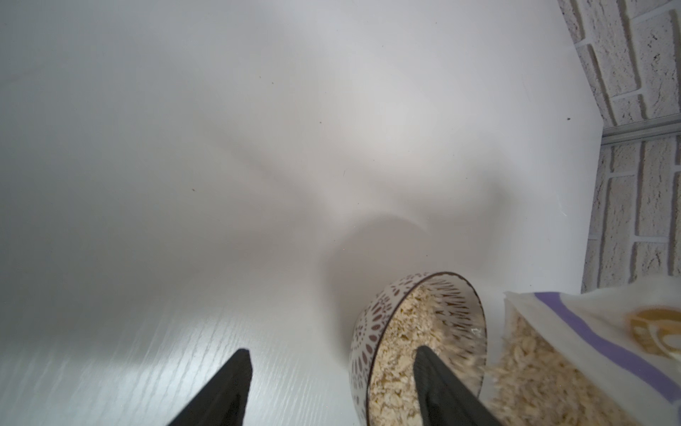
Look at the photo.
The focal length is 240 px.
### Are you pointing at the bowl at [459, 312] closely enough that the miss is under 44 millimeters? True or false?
false

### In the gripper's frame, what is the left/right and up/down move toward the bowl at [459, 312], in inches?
3.5 inches right and 1.9 inches down

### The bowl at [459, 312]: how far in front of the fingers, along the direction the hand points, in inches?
about 2.5 inches

